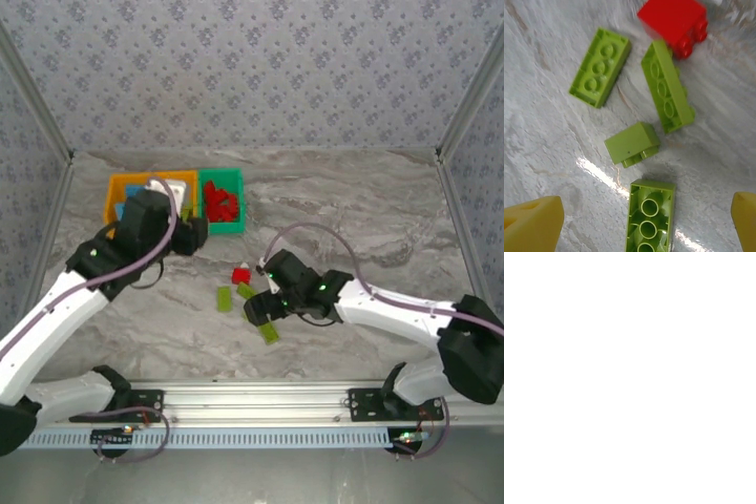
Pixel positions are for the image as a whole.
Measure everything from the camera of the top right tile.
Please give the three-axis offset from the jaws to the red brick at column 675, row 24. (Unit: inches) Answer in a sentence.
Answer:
My fingers reach the red brick at column 675, row 24 once I move 0.8 inches right, 3.0 inches up and 3.4 inches forward.
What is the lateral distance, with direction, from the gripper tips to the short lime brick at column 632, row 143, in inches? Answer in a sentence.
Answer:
Measured sideways from the fingers, the position of the short lime brick at column 632, row 143 is 0.4 inches left.
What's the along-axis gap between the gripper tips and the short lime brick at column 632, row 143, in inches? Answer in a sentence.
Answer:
The axial distance from the jaws to the short lime brick at column 632, row 143 is 2.2 inches.
